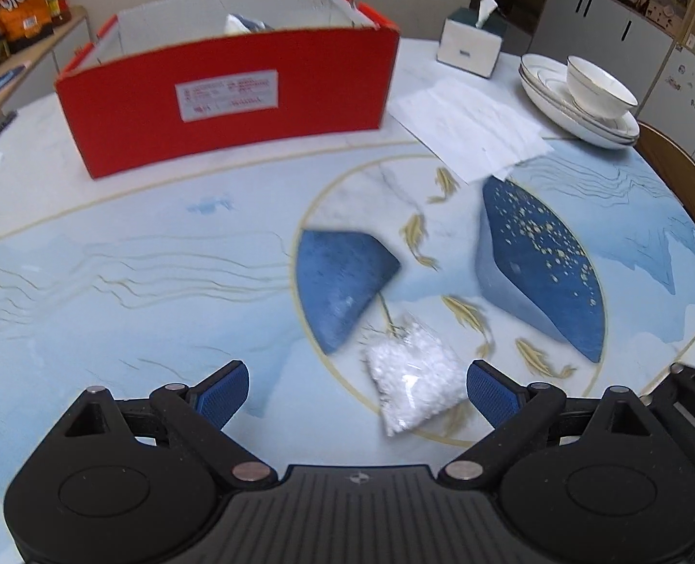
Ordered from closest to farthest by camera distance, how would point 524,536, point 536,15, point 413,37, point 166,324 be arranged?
point 524,536 < point 166,324 < point 413,37 < point 536,15

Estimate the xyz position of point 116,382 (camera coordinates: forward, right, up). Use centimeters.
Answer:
(17.8, -13.8, -6.0)

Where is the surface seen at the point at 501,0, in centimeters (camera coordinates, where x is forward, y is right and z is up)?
(199.4, 119.1, 221.0)

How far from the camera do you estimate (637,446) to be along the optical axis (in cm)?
4.9

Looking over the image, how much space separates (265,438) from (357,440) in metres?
0.048

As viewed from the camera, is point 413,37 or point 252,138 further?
point 413,37

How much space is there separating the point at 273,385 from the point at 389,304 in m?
0.087

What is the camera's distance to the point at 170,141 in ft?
0.871

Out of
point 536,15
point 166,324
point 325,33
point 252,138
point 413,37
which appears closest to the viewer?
point 166,324

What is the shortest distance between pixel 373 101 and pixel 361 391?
244mm

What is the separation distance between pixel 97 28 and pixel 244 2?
2.736 ft

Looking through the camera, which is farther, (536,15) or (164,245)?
(536,15)

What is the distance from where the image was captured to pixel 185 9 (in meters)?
0.310

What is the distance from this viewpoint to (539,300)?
238mm

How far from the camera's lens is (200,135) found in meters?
0.272

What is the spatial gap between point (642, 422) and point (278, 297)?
0.647 ft

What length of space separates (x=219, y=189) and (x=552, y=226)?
284 mm

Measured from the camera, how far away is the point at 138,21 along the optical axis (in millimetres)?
296

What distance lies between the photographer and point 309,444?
17.5 cm

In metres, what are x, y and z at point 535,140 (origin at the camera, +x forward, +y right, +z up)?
(0.358, 0.218, 0.165)

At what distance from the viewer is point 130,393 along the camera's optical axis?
0.577ft

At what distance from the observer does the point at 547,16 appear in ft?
5.502
